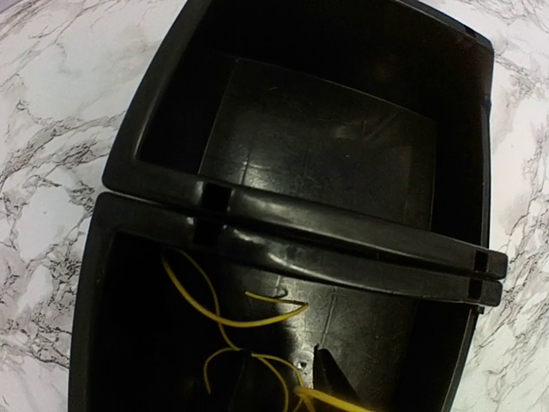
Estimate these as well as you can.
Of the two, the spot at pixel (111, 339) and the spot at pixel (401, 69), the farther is the spot at pixel (401, 69).
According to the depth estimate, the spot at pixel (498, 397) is 15.8 centimeters from the camera.
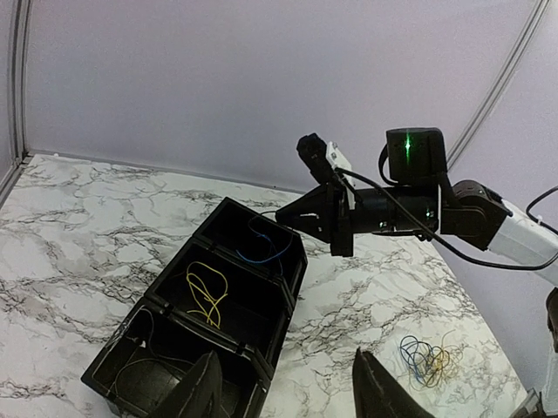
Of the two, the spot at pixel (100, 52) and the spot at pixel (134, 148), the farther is the spot at pixel (134, 148).
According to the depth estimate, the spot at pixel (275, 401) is 33.2 centimeters from the camera.
